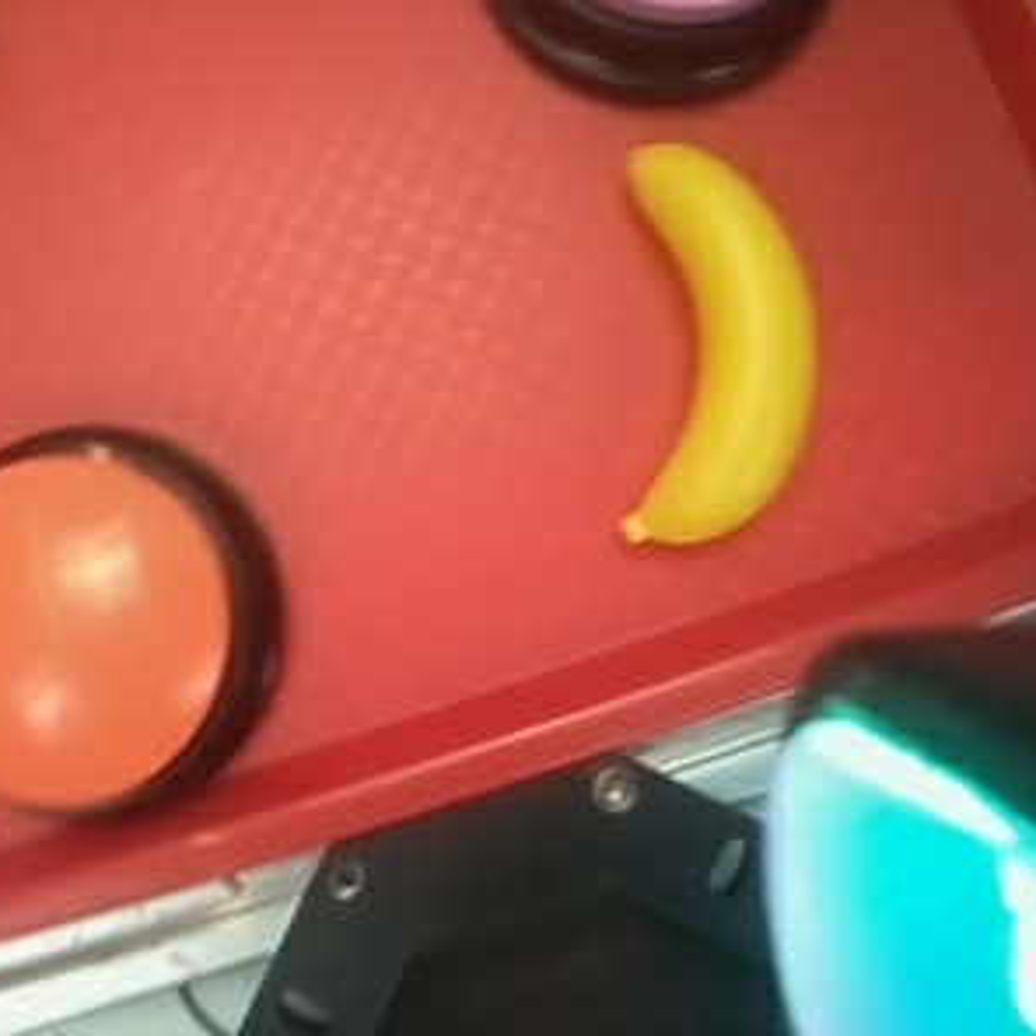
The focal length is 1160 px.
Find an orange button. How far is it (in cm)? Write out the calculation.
Position in the image: (64, 600)
Endpoints: (64, 456), (64, 810)
Size in pixels = 810 − 456 = 354 px
True size ≈ 7.3 cm
Distance from the camera = focal length × true size ÷ size in pixels = 1160 × 7.3 ÷ 354 = 23.9 cm
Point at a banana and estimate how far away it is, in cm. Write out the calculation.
Position in the image: (740, 267)
Endpoints: (717, 538), (724, 167)
Size in pixels = √((724 − 717)² + (538 − 167)²) = 371 px
True size ≈ 8.2 cm
Distance from the camera = focal length × true size ÷ size in pixels = 1160 × 8.2 ÷ 371 = 25.6 cm
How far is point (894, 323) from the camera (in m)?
0.267
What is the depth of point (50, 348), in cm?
28.1
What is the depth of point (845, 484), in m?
0.263
